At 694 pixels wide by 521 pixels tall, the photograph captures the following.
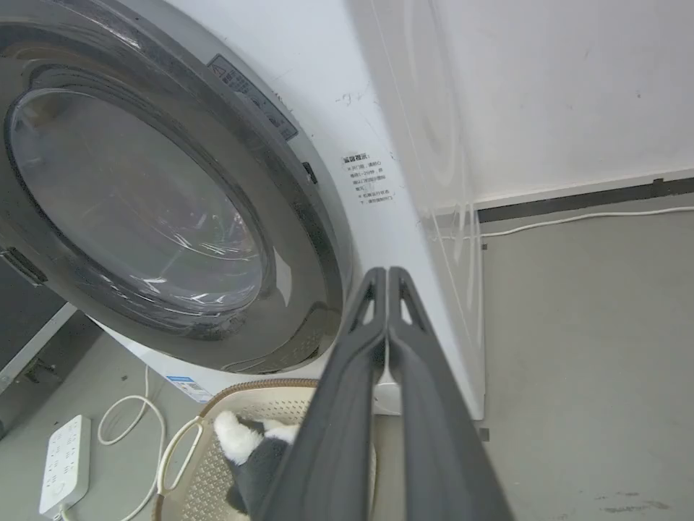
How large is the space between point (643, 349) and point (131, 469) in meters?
1.021

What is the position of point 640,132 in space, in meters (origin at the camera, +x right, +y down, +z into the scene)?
(0.600, -0.262, 0.657)

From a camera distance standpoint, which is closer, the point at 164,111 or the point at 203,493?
the point at 164,111

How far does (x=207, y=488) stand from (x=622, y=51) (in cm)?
104.5

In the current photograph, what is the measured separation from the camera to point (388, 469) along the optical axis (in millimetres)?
562

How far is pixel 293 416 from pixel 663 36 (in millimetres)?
934

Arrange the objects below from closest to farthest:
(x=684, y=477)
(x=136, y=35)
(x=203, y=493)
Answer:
1. (x=136, y=35)
2. (x=684, y=477)
3. (x=203, y=493)

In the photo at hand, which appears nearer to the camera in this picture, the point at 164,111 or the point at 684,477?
the point at 164,111

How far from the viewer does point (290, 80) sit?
0.254 m

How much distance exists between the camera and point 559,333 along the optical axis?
61.6cm

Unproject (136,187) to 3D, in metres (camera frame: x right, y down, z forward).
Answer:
(-0.248, -0.086, 0.437)

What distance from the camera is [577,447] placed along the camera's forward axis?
0.480 m

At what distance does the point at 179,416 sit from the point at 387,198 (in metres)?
0.794

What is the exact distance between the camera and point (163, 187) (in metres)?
0.423

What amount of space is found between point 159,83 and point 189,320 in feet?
1.133

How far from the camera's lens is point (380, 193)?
29.5 cm

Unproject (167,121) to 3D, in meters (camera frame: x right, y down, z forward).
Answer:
(-0.127, -0.099, 0.260)

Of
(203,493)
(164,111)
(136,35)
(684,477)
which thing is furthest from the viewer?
(203,493)

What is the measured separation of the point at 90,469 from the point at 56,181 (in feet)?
2.390

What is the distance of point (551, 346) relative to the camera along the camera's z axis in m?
0.603

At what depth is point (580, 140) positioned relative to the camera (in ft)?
2.305

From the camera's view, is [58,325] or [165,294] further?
[58,325]

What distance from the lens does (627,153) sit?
0.690 meters
